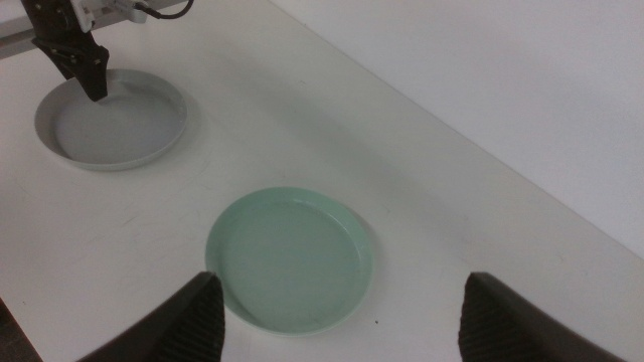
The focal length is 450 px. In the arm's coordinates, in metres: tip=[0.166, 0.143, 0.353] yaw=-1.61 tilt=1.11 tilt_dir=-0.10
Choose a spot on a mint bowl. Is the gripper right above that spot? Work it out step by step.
Mint bowl: pixel (290, 258)
Going straight down, the gripper lands: below the picture
Gap right in the picture ≈ 0.001 m
Gap up in the picture ≈ 0.233 m
Picture right, in the arm's axes = (cos(yaw), sin(yaw)) = (cos(-1.61), sin(-1.61)) = (-0.039, -0.999)
Picture up, in the arm's axes = (-sin(yaw), cos(yaw)) = (0.999, -0.039)
Move = gap right × picture right + gap up × picture up = 0.001 × (-0.039, -0.999) + 0.233 × (0.999, -0.039) = (0.233, -0.010) m
New position = tip + move = (0.166, 0.143) + (0.233, -0.010) = (0.399, 0.133) m
Distance to move = √(0.233² + (-0.010)²) = 0.233 m
Lined up (within 0.02 m)? 0.233 ≥ 0.02, so no
